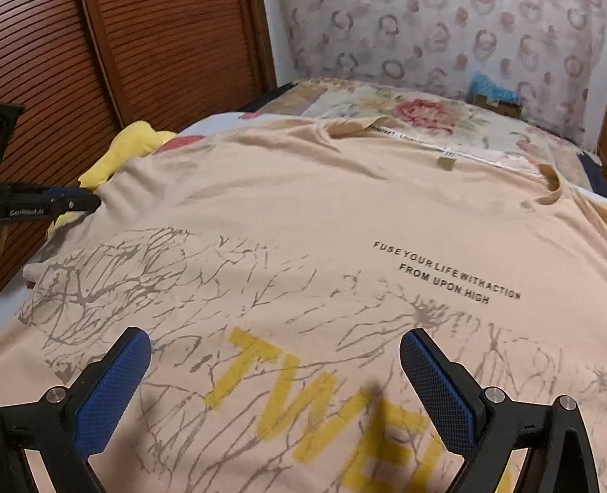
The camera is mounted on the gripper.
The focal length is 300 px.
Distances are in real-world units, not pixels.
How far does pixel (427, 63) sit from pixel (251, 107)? approx. 123.2cm
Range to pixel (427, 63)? approx. 152.6cm
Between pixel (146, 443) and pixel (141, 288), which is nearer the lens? pixel (146, 443)
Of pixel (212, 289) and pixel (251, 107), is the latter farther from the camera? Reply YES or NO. YES
